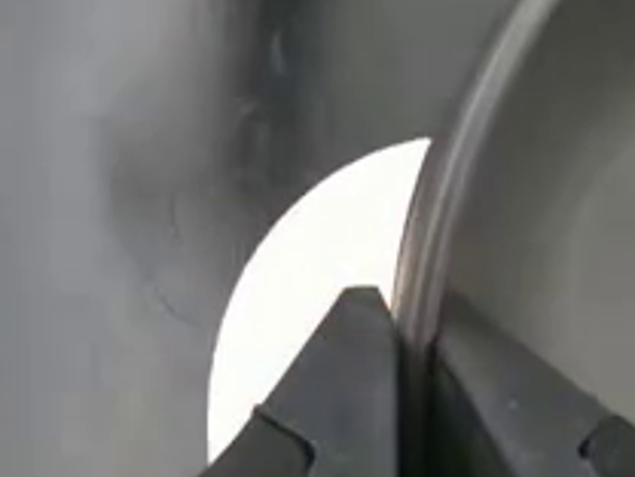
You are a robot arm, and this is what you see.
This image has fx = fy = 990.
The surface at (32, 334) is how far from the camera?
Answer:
35.4 cm.
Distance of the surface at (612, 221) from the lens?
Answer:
14.4 cm.
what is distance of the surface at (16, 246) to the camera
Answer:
36.7 cm.
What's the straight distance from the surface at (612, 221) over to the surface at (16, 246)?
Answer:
27.1 cm.
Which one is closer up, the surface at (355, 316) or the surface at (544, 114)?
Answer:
The surface at (355, 316).
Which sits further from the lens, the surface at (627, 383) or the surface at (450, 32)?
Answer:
The surface at (450, 32).
